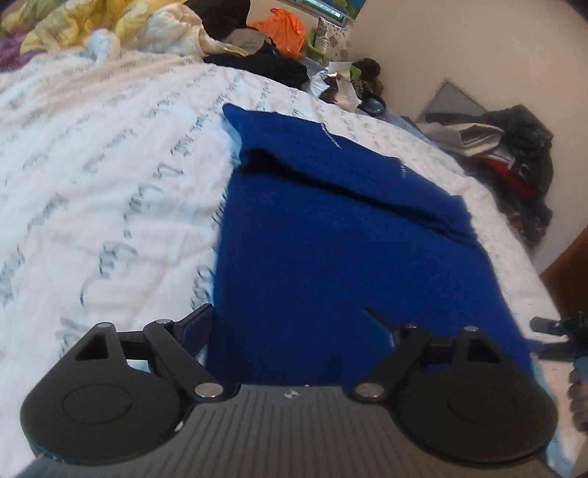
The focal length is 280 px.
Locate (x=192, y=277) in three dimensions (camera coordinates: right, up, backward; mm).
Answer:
(-61, -19, -163)

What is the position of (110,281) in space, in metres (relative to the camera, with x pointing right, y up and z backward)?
(-0.105, -0.021, -0.134)

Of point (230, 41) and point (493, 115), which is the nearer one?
point (230, 41)

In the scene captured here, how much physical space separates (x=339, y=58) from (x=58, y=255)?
2.58 metres

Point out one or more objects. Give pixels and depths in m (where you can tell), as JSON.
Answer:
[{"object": "orange bag", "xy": [282, 28], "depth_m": 1.116}, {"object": "yellow crumpled quilt", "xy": [91, 25]}]

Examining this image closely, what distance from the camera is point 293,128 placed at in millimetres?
382

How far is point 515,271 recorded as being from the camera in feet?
1.52

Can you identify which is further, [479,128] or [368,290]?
[479,128]

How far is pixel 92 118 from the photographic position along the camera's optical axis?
0.727 ft

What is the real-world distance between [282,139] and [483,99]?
233.8 centimetres

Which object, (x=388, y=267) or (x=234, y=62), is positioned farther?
(x=234, y=62)

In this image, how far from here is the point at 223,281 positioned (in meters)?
0.17

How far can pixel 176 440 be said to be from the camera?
41 mm

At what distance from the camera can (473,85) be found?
5.447 ft

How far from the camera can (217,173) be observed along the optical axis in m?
0.24

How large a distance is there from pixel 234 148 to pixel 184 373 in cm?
26.6

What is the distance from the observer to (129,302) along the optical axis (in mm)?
133

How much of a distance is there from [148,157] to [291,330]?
0.635 ft
